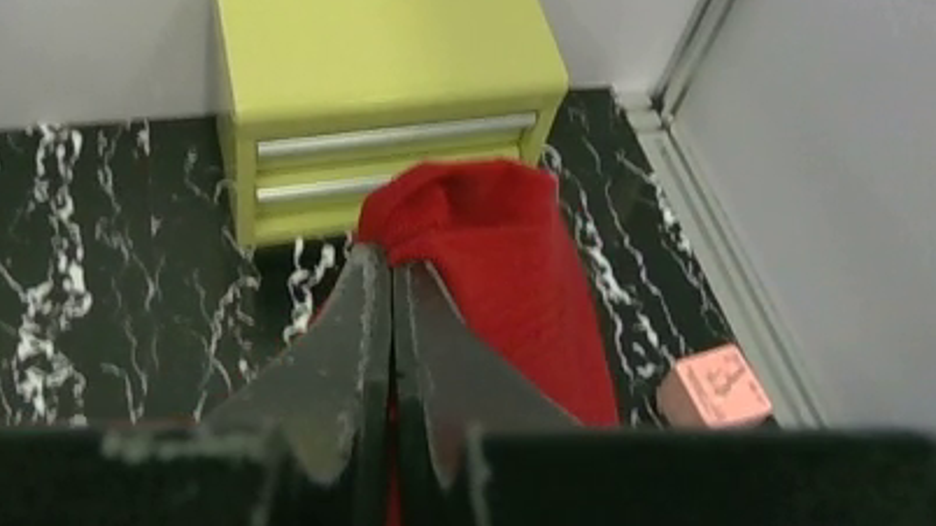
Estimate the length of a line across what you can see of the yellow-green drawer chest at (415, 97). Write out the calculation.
True span ≈ 27.8 cm
Edges: (222, 111), (563, 88)
Span in the image = √((563 - 222)² + (111 - 88)²) = 342 px
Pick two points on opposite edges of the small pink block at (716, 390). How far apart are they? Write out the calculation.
True span ≈ 7.9 cm
Edges: (663, 407), (756, 379)
Span in the image = √((756 - 663)² + (407 - 379)²) = 97 px
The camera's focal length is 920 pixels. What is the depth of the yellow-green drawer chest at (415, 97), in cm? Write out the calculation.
Distance = focal length × true span / span in the image = 920 × 27.8 / 342 = 74.8 cm
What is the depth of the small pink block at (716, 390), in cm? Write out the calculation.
Distance = focal length × true span / span in the image = 920 × 7.9 / 97 = 74.9 cm
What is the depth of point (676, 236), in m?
0.900
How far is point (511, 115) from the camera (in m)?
0.778
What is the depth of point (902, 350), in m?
0.746
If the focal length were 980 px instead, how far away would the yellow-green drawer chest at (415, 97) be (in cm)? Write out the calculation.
Distance = focal length × true span / span in the image = 980 × 27.8 / 342 = 79.7 cm
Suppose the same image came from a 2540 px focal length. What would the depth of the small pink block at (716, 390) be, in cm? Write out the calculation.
Distance = focal length × true span / span in the image = 2540 × 7.9 / 97 = 206.9 cm
